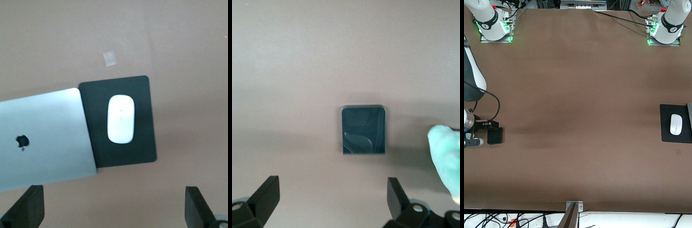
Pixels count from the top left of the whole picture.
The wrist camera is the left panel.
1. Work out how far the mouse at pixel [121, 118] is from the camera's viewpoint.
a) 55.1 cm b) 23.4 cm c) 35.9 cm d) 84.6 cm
a
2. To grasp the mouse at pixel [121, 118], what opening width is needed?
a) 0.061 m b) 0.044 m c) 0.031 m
a
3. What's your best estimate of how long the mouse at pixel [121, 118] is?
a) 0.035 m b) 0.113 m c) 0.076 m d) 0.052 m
b
